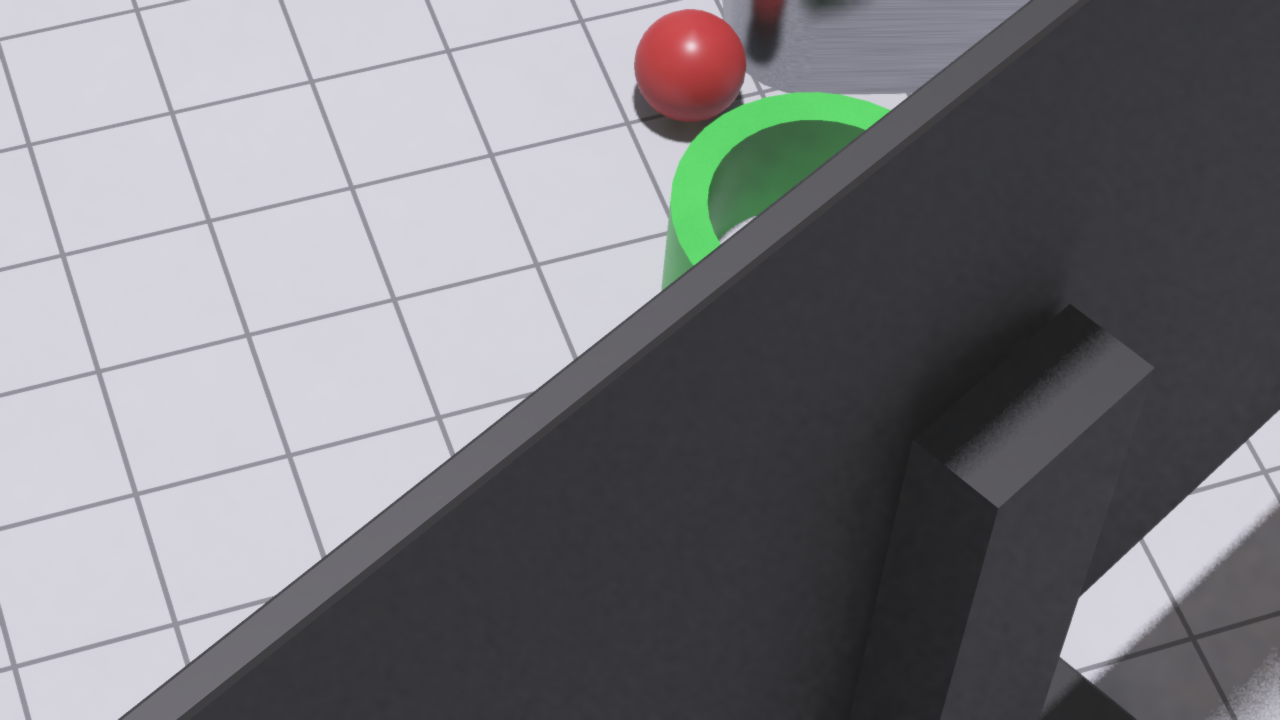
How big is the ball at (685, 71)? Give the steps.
Physical size ≈ 3.9 cm
Edges: (664, 115), (714, 15)
Size in the image = √((714 - 664)² + (115 - 15)²) = 112 px
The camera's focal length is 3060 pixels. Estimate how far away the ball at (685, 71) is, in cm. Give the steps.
Distance from the camera = focal length · physical size / size in the image = 3060 · 3.9 / 112 = 106.6 cm
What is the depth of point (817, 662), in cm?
73.3
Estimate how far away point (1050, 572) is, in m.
0.736
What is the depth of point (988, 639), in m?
0.731
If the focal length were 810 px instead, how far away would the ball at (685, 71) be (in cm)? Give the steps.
Distance from the camera = focal length · physical size / size in the image = 810 · 3.9 / 112 = 28.2 cm
